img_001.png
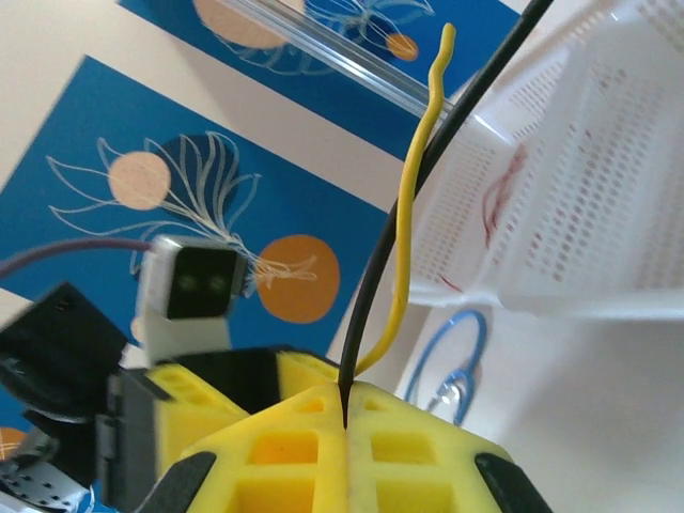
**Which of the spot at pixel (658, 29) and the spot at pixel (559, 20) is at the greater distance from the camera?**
The spot at pixel (559, 20).

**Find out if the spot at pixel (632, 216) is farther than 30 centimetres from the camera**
Yes.

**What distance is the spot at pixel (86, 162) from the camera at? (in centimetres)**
About 71.4 centimetres.

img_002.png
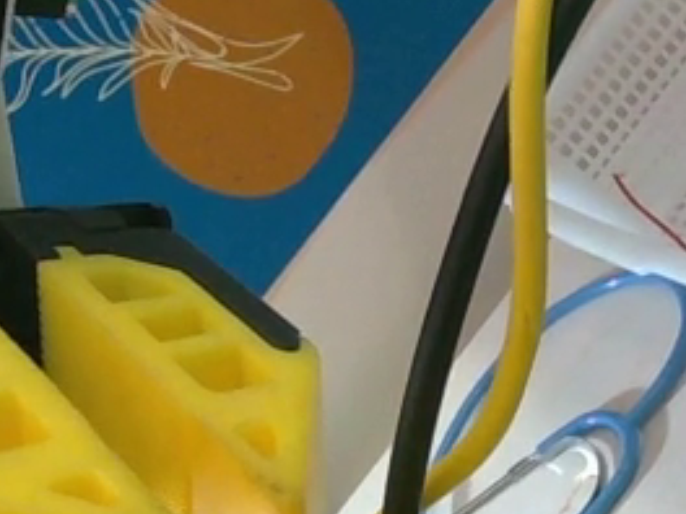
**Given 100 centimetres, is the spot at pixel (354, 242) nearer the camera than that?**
Yes.

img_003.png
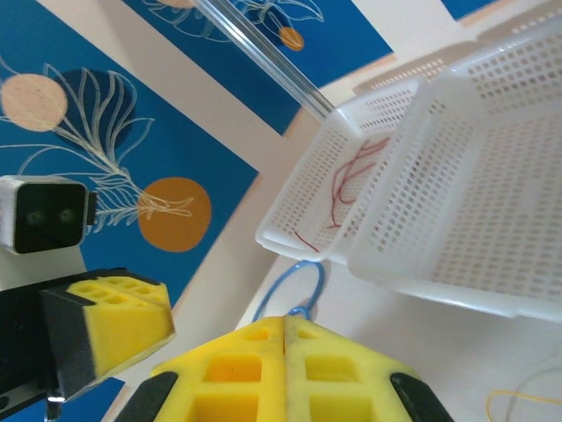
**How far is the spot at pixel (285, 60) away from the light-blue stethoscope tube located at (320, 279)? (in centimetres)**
About 51.6 centimetres.

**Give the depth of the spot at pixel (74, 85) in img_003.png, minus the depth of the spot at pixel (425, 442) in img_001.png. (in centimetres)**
58.1 centimetres.

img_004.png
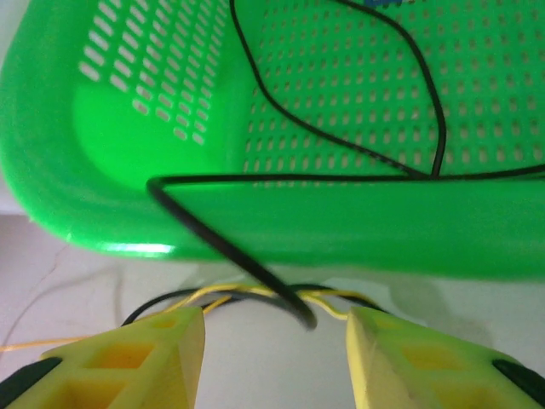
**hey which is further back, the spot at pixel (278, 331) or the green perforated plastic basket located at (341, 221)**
The spot at pixel (278, 331).

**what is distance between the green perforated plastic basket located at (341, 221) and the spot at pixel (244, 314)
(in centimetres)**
About 11.2 centimetres.

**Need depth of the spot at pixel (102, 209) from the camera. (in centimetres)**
About 7.8 centimetres.

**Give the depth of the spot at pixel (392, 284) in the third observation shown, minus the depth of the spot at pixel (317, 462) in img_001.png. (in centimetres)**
28.6 centimetres.

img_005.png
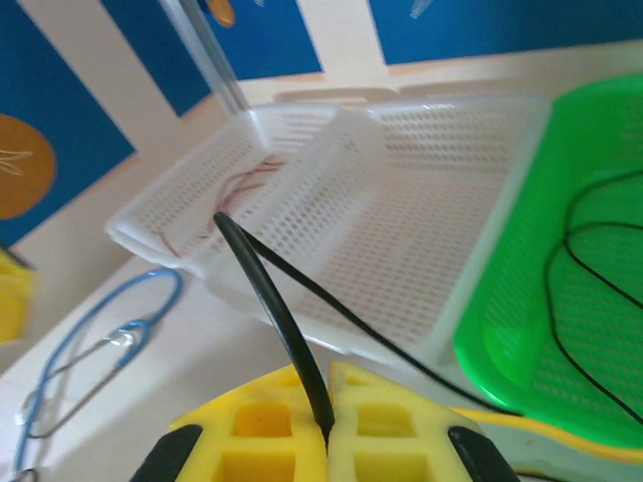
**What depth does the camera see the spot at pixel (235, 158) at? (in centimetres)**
About 74.1 centimetres.

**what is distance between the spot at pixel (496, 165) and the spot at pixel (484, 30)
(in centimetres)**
About 15.8 centimetres.

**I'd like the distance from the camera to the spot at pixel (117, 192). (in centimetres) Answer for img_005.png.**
About 73.5 centimetres.

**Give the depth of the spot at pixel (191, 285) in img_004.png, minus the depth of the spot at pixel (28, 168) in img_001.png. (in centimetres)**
-52.3 centimetres.

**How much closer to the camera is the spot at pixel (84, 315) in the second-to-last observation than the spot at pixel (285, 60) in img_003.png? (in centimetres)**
62.2 centimetres.

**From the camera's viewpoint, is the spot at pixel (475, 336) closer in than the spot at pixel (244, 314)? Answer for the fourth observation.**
Yes.

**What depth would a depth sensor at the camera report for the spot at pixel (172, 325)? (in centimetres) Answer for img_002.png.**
About 13.8 centimetres.

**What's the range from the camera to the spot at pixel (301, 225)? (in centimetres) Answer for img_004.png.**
About 6.2 centimetres.

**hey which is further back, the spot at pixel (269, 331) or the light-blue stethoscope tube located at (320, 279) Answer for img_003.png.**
The light-blue stethoscope tube located at (320, 279).

